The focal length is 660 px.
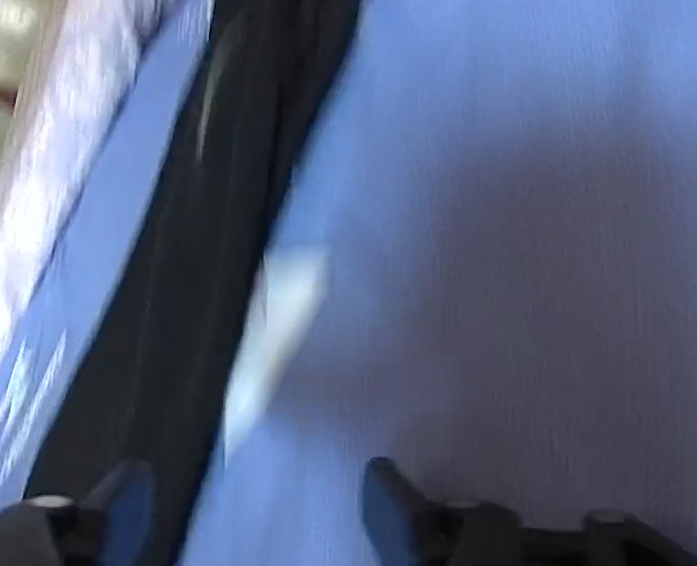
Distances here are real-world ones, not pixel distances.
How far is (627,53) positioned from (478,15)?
8.6 cm

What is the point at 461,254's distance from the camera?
0.689 ft

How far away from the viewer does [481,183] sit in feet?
0.71

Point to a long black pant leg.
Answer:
[231, 170]

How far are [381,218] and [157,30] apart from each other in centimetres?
69.4

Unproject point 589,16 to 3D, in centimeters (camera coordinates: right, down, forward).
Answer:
(8.2, -8.8, 19.9)

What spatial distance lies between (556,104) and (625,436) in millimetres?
108

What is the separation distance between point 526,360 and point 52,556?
132mm

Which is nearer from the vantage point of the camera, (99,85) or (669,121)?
(669,121)

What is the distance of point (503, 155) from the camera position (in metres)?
0.21

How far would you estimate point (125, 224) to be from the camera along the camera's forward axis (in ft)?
1.95

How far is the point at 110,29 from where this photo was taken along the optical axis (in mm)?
770

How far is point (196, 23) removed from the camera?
673mm

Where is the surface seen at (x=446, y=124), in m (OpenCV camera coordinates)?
(0.037, -0.059, 0.242)

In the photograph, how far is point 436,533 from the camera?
0.10m

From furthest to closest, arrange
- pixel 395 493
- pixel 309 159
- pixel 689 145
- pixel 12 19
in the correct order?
pixel 12 19
pixel 309 159
pixel 689 145
pixel 395 493

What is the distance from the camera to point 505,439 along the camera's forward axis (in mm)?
167

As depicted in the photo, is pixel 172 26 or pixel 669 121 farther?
pixel 172 26
